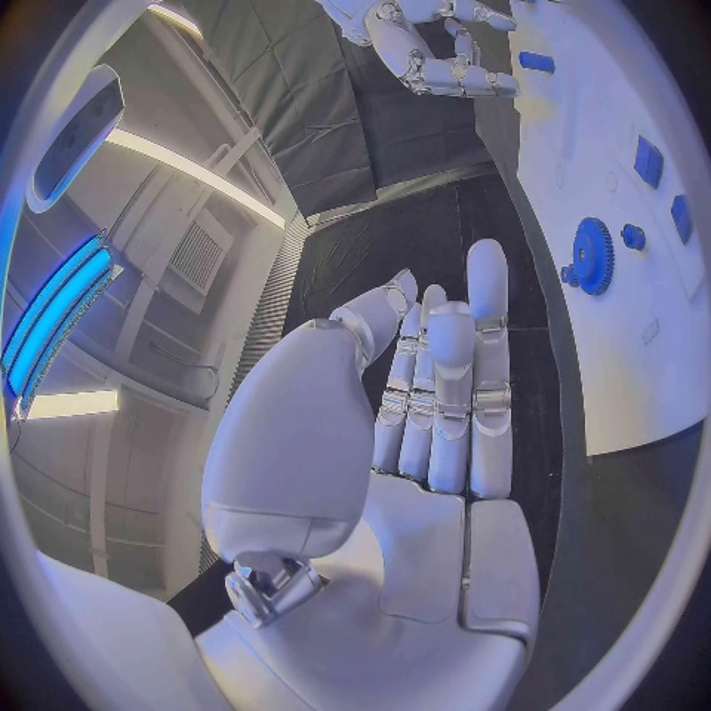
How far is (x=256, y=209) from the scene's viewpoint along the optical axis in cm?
136.0

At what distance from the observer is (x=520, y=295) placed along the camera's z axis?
604mm

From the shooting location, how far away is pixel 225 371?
4.167ft

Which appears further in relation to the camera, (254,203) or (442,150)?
(254,203)

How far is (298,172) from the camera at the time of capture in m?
1.003

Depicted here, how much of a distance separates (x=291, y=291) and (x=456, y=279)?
93.6 cm

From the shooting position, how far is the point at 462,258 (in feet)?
2.397

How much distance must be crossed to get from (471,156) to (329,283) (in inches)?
38.19

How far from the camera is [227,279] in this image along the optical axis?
153.5 cm

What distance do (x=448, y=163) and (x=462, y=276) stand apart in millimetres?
617

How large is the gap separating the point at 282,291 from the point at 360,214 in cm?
63.5

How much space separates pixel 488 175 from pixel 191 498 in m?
2.475

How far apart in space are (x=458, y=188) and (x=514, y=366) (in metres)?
0.782

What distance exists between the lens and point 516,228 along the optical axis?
2.150 feet

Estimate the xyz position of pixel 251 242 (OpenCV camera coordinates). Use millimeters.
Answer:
(-1065, -898, 1694)

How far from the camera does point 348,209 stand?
120.8cm

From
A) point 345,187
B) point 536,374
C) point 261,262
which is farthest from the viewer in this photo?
point 261,262

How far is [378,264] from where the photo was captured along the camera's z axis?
0.923 m

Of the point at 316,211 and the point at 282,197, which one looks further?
the point at 282,197

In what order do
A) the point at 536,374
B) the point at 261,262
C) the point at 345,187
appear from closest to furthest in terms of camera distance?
the point at 536,374, the point at 345,187, the point at 261,262

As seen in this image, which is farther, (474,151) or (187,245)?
(187,245)

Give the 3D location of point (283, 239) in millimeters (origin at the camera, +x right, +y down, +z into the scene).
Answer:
(-631, -779, 1500)

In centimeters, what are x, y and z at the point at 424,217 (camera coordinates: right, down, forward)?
(32.2, -55.9, 89.0)
